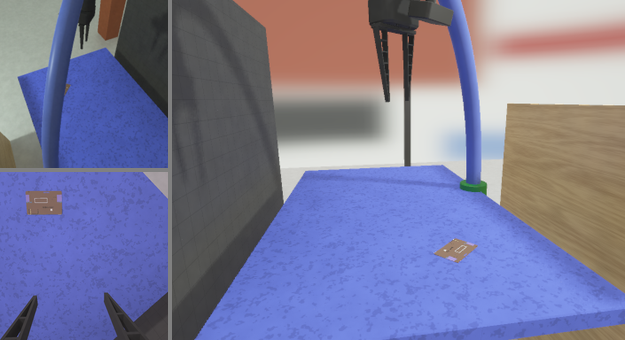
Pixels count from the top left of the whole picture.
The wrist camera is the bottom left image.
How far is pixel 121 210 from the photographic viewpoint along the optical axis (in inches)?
15.82

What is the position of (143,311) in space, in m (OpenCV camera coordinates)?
(0.168, 0.159, 0.477)

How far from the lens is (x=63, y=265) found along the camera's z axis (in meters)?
0.426

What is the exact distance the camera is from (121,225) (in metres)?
0.411

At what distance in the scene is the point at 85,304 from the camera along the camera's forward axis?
45.9 centimetres

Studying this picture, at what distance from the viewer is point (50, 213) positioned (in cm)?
39.0

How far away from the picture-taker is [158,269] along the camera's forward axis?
0.448m

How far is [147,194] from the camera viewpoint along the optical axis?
39.6 cm

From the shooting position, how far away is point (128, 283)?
45.2 cm

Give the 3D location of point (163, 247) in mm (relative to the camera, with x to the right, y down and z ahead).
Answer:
(201, -22, 433)

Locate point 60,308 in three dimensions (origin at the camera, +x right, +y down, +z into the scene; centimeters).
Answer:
(-6.8, 15.1, 45.8)

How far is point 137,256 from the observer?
0.434 meters
